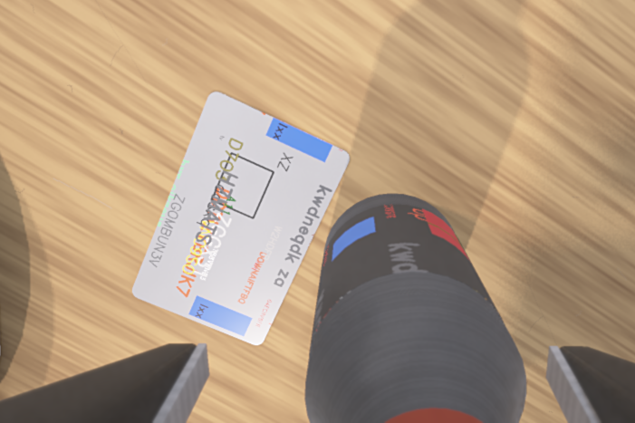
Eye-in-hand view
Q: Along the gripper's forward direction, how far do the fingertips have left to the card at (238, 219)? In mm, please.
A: 104 mm
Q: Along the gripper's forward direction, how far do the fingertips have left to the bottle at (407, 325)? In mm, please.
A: 14 mm
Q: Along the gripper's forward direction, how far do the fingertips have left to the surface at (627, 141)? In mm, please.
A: 112 mm
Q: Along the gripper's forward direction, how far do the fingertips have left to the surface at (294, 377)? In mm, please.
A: 105 mm
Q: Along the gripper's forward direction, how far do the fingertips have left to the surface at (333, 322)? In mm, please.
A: 23 mm
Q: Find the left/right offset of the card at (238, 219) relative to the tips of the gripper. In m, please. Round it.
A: left 0.05 m
